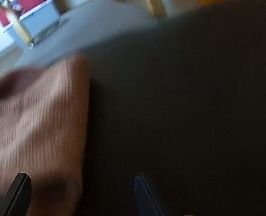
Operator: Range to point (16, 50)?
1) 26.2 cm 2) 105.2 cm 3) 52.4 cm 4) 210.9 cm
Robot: 4
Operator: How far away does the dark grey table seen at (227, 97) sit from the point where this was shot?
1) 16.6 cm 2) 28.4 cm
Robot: 1
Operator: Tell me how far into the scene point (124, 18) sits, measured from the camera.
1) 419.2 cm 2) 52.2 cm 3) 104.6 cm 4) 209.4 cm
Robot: 2
